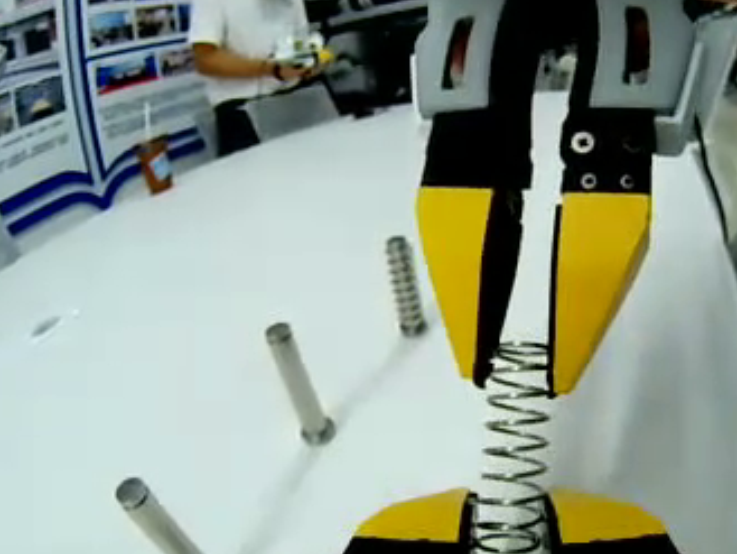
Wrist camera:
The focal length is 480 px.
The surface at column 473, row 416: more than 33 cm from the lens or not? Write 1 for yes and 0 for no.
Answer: 0
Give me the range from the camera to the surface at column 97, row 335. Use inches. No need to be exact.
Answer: 15
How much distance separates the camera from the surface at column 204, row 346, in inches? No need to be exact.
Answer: 13
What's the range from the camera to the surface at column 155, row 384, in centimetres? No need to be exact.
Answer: 29
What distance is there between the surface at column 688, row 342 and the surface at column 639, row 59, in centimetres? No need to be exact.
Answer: 18
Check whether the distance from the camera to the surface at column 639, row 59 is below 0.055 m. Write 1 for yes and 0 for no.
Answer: 0
